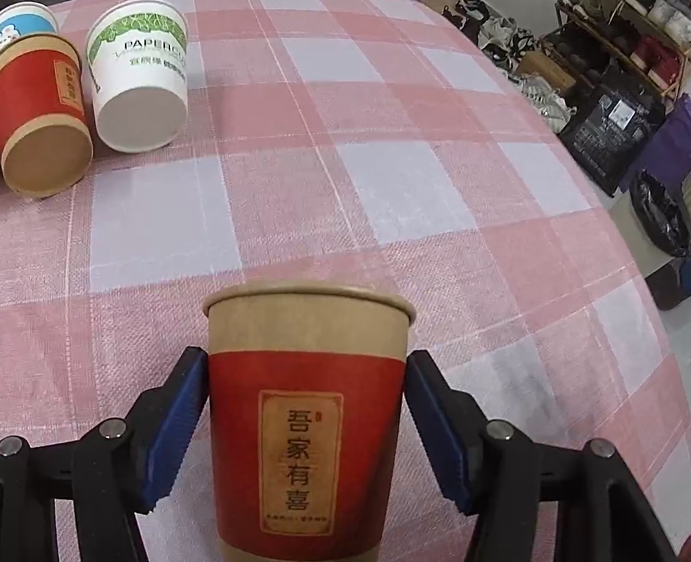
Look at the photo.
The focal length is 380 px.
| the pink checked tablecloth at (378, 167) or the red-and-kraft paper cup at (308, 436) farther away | the pink checked tablecloth |
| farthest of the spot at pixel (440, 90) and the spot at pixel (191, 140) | the spot at pixel (440, 90) |
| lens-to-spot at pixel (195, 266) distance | 16.8 centimeters |
